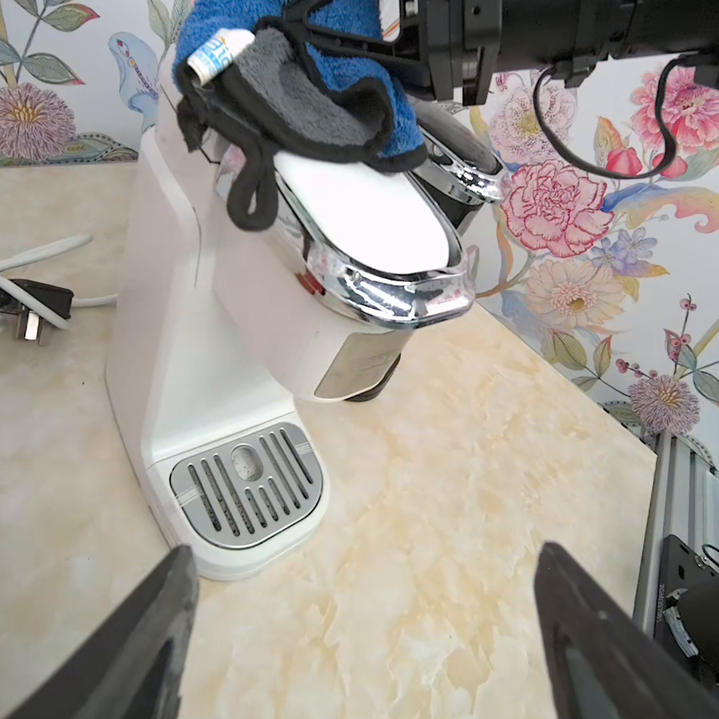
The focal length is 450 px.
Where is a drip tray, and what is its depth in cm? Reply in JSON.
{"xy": [244, 489], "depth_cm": 30.5}
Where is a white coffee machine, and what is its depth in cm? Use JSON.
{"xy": [257, 319], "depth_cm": 20.8}
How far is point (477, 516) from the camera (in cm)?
40.4
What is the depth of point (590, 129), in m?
0.62
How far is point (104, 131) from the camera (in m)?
0.55
